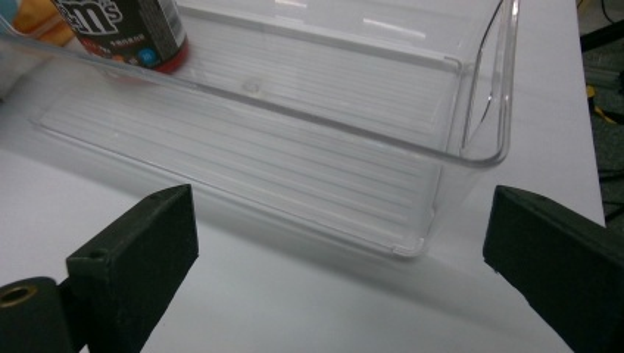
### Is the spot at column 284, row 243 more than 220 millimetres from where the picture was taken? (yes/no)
No.

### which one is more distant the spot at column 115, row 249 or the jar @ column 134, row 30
The jar @ column 134, row 30.

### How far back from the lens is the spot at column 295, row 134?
~19.5 centimetres.

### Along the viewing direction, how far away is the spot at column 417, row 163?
~18.1 centimetres.

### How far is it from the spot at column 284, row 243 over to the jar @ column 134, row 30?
~15.4 centimetres.

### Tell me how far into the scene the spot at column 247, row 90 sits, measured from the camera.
~21.5 centimetres.

